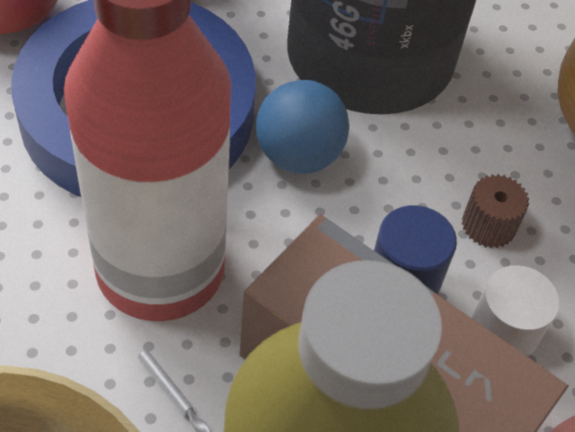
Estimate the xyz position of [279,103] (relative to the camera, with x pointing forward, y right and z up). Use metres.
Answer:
(0.442, -0.003, 0.050)

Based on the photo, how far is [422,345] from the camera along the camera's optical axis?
0.702 ft

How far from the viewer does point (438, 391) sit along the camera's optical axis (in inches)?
9.84

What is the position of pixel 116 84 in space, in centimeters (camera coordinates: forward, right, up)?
(31.4, -5.4, 4.2)

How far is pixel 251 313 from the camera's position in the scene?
37.9 cm

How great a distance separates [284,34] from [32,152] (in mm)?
148

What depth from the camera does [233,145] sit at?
45.6 centimetres

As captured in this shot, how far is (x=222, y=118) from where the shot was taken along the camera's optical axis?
33.7cm

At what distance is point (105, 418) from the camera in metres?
0.363

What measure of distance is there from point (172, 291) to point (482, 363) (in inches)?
4.93

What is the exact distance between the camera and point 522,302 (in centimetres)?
40.6

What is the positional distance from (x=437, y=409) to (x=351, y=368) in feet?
0.152

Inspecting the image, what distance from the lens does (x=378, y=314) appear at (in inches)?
8.56

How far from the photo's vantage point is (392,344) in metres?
0.214

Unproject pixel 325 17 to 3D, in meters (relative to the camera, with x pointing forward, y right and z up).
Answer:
(0.456, 0.017, 0.090)

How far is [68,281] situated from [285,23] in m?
0.186
